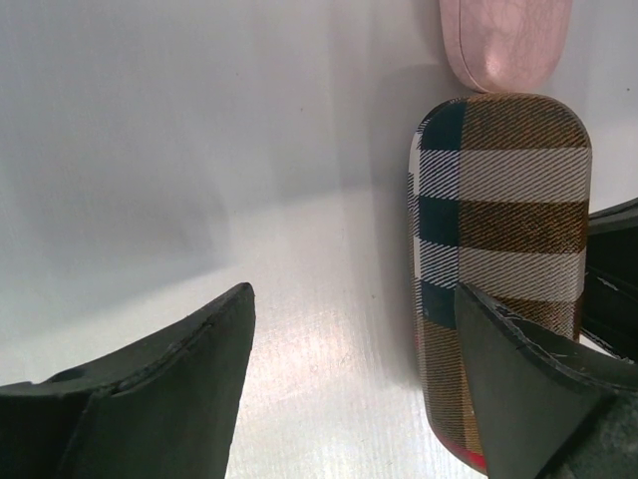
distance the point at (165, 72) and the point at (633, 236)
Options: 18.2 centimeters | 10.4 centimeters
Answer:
18.2 centimeters
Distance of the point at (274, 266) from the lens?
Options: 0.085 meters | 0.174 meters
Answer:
0.174 meters
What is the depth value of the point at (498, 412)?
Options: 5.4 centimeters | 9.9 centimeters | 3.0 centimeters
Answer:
9.9 centimeters
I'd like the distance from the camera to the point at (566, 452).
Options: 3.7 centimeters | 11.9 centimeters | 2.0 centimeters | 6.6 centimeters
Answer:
6.6 centimeters
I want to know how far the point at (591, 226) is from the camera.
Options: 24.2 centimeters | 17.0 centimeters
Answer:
17.0 centimeters
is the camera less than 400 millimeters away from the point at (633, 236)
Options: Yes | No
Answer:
Yes
